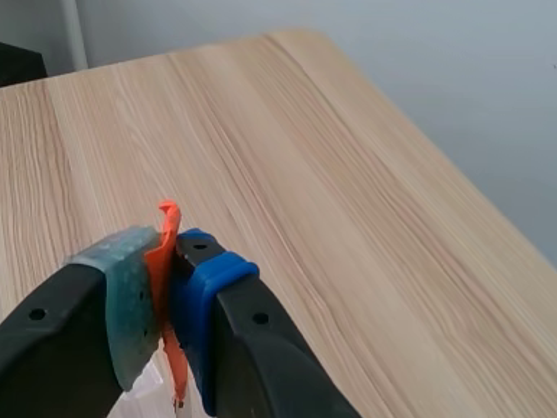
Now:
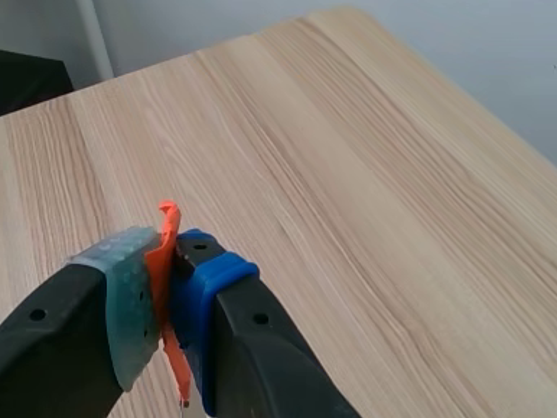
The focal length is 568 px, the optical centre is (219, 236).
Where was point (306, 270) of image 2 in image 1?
[246, 249]
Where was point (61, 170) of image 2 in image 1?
[33, 146]
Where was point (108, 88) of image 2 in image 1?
[84, 77]
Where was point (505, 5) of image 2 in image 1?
[450, 43]
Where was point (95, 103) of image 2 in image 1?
[71, 89]
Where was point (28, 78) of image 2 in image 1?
[5, 66]
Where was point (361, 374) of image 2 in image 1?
hidden
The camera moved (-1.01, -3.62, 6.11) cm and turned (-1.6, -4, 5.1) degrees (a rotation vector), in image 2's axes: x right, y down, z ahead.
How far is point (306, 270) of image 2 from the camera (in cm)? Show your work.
In image 1: (246, 249)
Lens distortion: small
Without the rotation = (246, 249) rotated by (1.6, 4, -5.1) degrees = (286, 229)
Disparity in y = 229 - 270 = -41 px
Pixels from centre = 229 - 236 = -7 px
Depth = (focal length · move down - pixels from centre · move ahead) / disparity = (568 · (-3.62) - (-7) · 6.11) / (-41) = (-2056.16 - (-42.77)) / (-41) = -2013.39 / (-41) = 49.1 cm
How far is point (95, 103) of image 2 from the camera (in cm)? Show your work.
In image 1: (71, 89)
Lens distortion: small
Without the rotation = (71, 89) rotated by (1.6, 4, -5.1) degrees = (99, 86)
Disparity in y = 86 - 103 = -17 px
Pixels from centre = 86 - 236 = -150 px
Depth = (focal length · move down - pixels from centre · move ahead) / disparity = (568 · (-3.62) - (-150) · 6.11) / (-17) = (-2056.16 - (-916.5)) / (-17) = -1139.66 / (-17) = 67.0 cm
